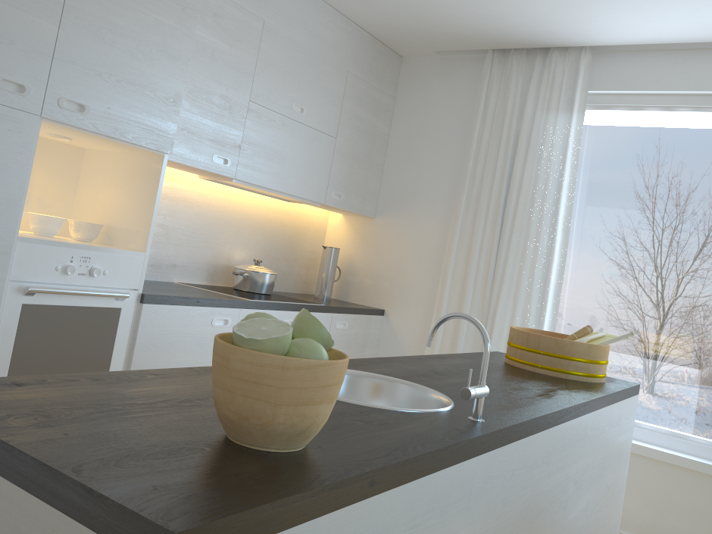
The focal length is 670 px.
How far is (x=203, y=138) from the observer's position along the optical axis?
10.6 feet

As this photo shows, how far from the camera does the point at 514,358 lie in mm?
2548

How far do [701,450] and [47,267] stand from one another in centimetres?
322

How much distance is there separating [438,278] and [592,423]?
7.53ft

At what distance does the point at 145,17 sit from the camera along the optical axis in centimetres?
262

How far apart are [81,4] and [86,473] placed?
2.12 meters

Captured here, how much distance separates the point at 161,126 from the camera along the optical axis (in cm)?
277

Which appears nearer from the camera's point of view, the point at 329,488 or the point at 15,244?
the point at 329,488

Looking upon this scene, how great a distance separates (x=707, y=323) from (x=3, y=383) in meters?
3.46

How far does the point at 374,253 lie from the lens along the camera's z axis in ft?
15.1

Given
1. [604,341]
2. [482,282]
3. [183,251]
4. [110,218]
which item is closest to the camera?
[604,341]

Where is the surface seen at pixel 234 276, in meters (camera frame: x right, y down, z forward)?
(-0.72, 0.06, 3.97)

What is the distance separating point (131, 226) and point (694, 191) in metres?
2.93

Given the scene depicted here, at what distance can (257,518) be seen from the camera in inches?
30.3

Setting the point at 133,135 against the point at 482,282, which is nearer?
the point at 133,135

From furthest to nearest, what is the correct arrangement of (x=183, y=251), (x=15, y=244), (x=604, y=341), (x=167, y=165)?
(x=183, y=251) → (x=167, y=165) → (x=604, y=341) → (x=15, y=244)

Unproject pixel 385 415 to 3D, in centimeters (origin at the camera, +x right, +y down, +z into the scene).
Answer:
(6, 29, 133)

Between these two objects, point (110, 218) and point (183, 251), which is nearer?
point (110, 218)

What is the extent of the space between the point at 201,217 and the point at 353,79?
1300 mm

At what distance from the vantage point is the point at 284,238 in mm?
4463

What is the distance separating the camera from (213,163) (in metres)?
3.31

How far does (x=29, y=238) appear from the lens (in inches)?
94.7

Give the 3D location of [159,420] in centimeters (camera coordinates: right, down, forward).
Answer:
(-30, 23, 103)
